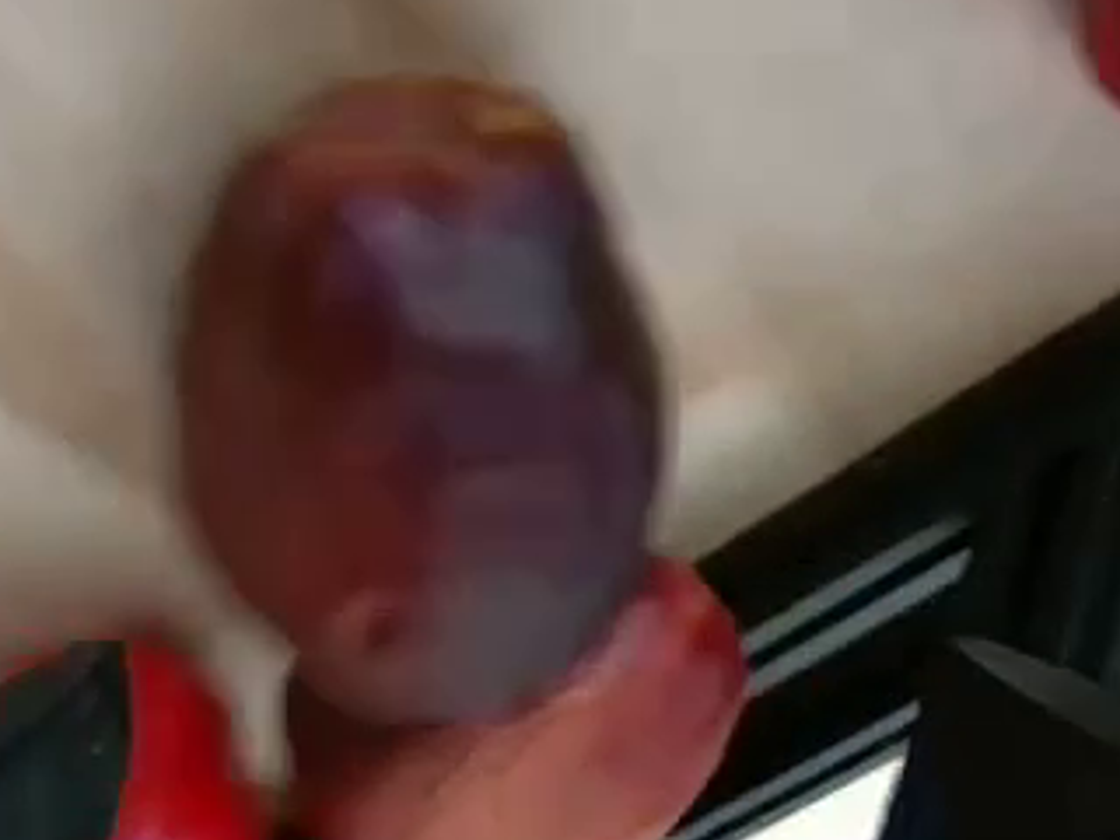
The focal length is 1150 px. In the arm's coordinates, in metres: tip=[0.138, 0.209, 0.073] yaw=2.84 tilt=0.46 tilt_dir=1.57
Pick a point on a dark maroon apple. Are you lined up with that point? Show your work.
Dark maroon apple: pixel (411, 351)
Going straight down, the gripper lands at: (512, 531)
Offset right in the picture ≈ -0.009 m
Offset up in the picture ≈ 0.017 m
Picture right, in the arm's axes = (cos(yaw), sin(yaw)) = (cos(2.84), sin(2.84)) = (-0.955, 0.297)
Picture up, in the arm's axes = (-sin(yaw), cos(yaw)) = (-0.297, -0.955)
Move = offset right · picture right + offset up · picture up = -0.009 · (-0.955, 0.297) + 0.017 · (-0.297, -0.955) = (0.004, -0.019) m
Goal = tip + move = (0.138, 0.209) + (0.004, -0.019) = (0.142, 0.190) m
Length of the move = √(0.004² + (-0.019)²) = 0.019 m
Lined up (within 0.02 m)? 0.019 < 0.02, so yes
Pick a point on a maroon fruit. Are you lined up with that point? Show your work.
Maroon fruit: pixel (498, 817)
Going straight down, the gripper lands at: (512, 531)
Offset right in the picture ≈ 0.001 m
Offset up in the picture ≈ -0.063 m
Picture right, in the arm's axes = (cos(yaw), sin(yaw)) = (cos(2.84), sin(2.84)) = (-0.955, 0.297)
Picture up, in the arm's axes = (-sin(yaw), cos(yaw)) = (-0.297, -0.955)
Move = offset right · picture right + offset up · picture up = 0.001 · (-0.955, 0.297) + (-0.063) · (-0.297, -0.955) = (0.018, 0.060) m
Goal = tip + move = (0.138, 0.209) + (0.018, 0.060) = (0.156, 0.269) m
Length of the move = √(0.018² + 0.060²) = 0.063 m
Lined up (within 0.02 m)? 0.063 ≥ 0.02, so no
